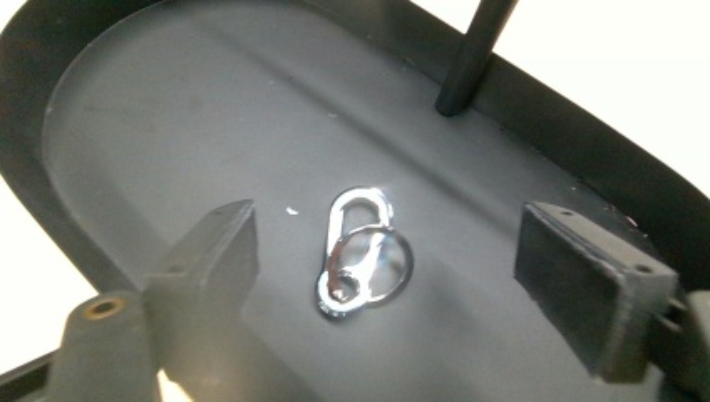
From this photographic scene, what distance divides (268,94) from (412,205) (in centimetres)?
8.2

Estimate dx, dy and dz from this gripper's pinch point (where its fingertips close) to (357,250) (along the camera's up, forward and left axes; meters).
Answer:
(-0.012, 0.024, 0.008)

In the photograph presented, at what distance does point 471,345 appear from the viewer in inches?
4.99

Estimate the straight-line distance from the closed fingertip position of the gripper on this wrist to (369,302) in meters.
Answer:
0.034

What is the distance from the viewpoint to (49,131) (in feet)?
0.488

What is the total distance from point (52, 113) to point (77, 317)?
0.135 m

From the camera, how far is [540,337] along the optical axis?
0.129 m

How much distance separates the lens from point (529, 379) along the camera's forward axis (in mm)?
124

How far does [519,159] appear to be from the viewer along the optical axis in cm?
16.0

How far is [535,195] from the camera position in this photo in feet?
0.503

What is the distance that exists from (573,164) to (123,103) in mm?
196

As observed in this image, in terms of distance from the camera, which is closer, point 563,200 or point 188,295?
point 188,295

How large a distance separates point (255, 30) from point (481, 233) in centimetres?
14.4

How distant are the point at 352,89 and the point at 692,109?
0.565 feet

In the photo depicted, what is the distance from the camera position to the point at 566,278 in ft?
0.260

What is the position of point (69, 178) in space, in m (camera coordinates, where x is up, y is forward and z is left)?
(0.009, 0.141, 0.112)

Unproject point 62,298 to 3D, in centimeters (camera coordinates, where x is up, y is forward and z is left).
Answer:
(-3.4, 12.4, 10.0)

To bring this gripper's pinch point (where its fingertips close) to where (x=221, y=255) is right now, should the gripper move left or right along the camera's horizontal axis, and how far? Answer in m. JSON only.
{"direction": "left", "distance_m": 0.035}

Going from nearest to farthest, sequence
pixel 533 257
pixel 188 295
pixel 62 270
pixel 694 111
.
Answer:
pixel 188 295, pixel 533 257, pixel 62 270, pixel 694 111

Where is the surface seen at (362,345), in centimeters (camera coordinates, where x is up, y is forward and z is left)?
(-5.0, 12.4, -0.3)

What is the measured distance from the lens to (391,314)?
0.424 ft

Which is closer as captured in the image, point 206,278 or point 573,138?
point 206,278

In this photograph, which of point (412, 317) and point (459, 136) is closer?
point (412, 317)

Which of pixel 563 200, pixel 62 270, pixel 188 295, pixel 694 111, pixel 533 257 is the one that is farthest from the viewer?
pixel 694 111

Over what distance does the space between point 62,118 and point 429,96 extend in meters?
0.160

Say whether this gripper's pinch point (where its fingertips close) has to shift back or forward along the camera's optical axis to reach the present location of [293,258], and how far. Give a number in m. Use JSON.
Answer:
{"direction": "forward", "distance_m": 0.022}

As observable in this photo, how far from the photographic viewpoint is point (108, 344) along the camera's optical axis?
0.055 metres
